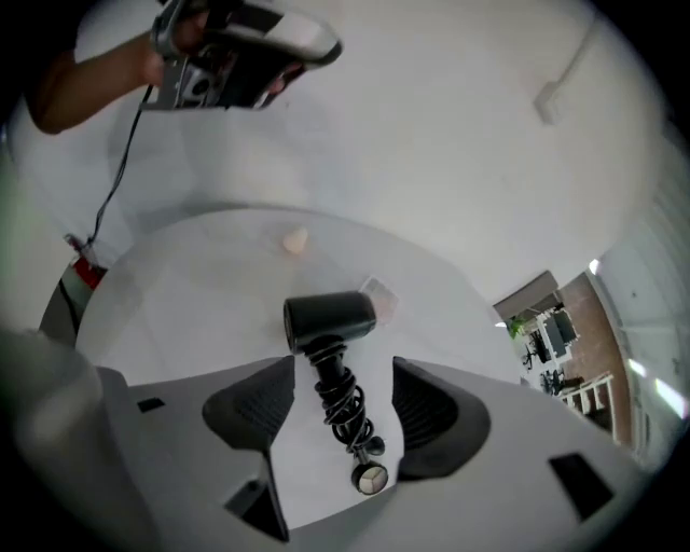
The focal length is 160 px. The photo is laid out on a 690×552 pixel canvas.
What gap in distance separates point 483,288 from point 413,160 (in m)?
0.892

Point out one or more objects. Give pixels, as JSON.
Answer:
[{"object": "plug", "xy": [371, 479]}]

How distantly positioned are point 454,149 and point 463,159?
0.037 metres

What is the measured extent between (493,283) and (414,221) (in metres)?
0.744

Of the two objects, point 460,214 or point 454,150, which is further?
point 460,214

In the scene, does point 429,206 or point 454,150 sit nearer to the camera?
point 454,150

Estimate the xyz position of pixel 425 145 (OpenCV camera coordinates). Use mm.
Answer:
(180, -298, 287)

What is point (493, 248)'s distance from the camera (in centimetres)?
53.8

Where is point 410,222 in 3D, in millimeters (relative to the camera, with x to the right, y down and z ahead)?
(199, -167, 468)

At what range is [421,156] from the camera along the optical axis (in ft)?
1.020

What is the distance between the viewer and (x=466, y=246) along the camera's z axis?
0.540 meters

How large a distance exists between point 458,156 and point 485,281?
756mm

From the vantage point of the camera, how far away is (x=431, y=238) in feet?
1.692

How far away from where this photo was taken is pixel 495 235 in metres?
0.483

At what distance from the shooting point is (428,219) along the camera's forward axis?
0.453 metres

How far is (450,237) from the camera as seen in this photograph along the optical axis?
50.8cm

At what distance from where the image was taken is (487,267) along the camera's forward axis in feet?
2.117
